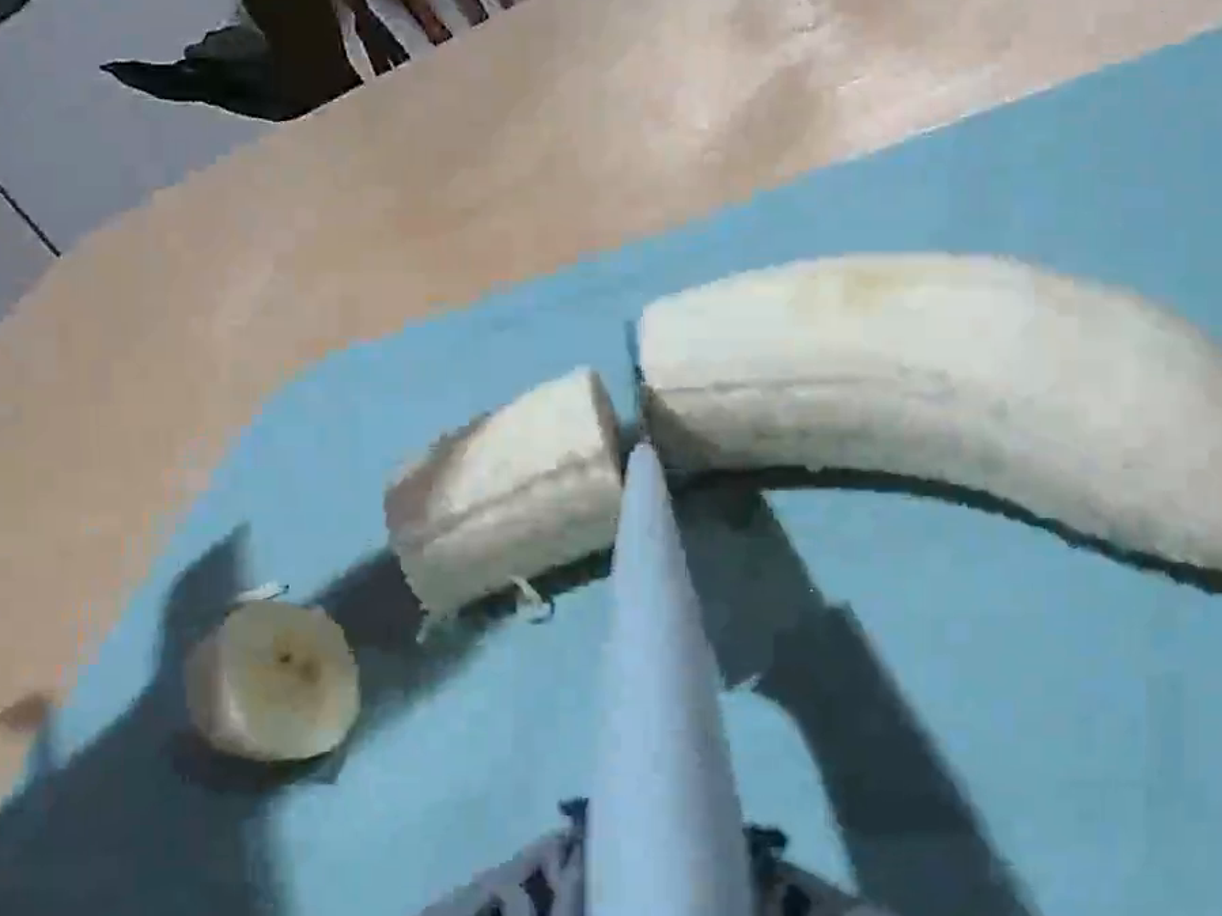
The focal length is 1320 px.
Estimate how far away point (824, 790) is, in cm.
15.6
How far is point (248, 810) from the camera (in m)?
0.217
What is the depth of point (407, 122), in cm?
48.2
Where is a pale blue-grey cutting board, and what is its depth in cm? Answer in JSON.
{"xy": [1055, 748], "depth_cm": 14.4}
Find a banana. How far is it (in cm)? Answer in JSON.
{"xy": [1018, 382], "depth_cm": 15.6}
